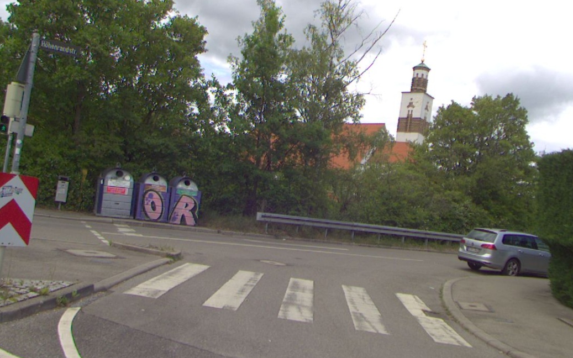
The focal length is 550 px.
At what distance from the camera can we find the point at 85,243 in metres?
12.1

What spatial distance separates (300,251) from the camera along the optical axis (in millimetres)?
17068

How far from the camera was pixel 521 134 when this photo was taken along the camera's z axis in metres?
28.1

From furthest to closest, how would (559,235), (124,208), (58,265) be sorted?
(124,208), (559,235), (58,265)

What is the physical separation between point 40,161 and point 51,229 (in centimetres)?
525

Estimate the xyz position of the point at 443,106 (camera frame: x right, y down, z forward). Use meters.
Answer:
(8.75, -3.90, 30.37)

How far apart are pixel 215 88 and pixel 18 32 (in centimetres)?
699

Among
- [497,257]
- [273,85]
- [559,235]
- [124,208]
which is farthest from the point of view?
[273,85]

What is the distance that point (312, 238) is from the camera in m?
21.1

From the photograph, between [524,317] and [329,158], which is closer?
[524,317]

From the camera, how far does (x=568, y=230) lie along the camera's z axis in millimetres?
10146

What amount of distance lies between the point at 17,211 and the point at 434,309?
22.8ft

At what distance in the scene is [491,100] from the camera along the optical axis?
2850cm

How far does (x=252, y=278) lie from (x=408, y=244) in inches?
583

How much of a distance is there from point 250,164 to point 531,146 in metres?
15.5

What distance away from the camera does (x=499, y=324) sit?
854cm

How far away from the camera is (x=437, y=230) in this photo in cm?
2473

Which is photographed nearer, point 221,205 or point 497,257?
point 497,257

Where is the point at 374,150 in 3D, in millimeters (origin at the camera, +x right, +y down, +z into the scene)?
(3963, -1227, 24539)

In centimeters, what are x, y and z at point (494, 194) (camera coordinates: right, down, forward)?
(1041, 77, 2709)

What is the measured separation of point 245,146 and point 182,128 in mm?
2479

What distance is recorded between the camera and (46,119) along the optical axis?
1920 centimetres
